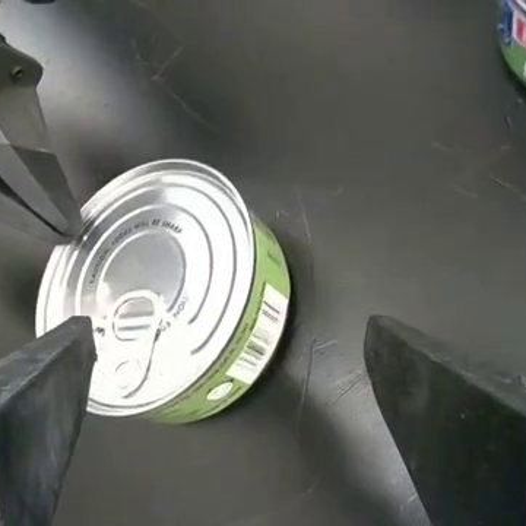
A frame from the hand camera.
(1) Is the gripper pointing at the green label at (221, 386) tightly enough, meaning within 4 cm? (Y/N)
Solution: Y
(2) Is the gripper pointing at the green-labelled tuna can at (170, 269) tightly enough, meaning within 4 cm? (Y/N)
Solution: Y
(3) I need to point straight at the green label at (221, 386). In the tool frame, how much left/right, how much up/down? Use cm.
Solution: left by 0.3 cm, then down by 2.8 cm
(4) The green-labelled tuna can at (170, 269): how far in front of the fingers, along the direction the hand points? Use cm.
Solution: 4.0 cm
